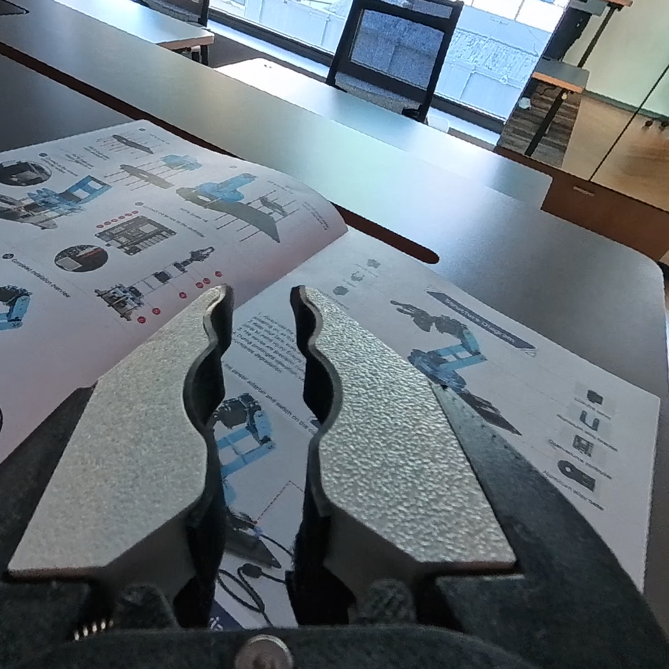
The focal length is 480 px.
What is the true 3D distance from point (440,188) to point (104,628)? 434 millimeters
What is the true 3D distance from point (291,576) to point (553,174)? 2822 millimeters
What is the true 3D distance from point (47,621) to point (394,445)? 55 millimeters
Which is farther from the spot the photo was taken from, point (553,174) or point (275,290)? point (553,174)
the depth at point (291,576)? 164 millimeters
Which is more close to camera, point (440,188) or point (104,628)? point (104,628)
Could you estimate how much farther point (394,445) is from the camera than point (47,621)? 29 millimeters
